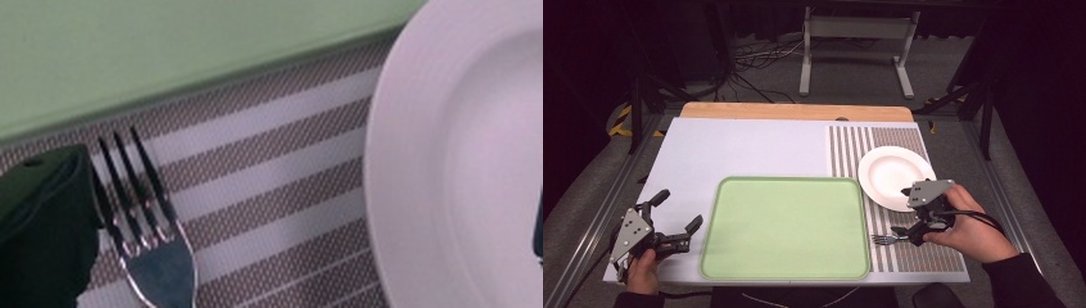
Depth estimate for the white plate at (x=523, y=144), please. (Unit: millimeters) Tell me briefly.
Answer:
Roughly 219 mm from the viewpoint.
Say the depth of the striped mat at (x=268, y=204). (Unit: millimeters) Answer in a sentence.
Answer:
I'd estimate 194 mm.
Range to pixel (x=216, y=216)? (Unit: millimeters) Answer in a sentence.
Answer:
Pixel (x=216, y=216) sits about 188 mm away.
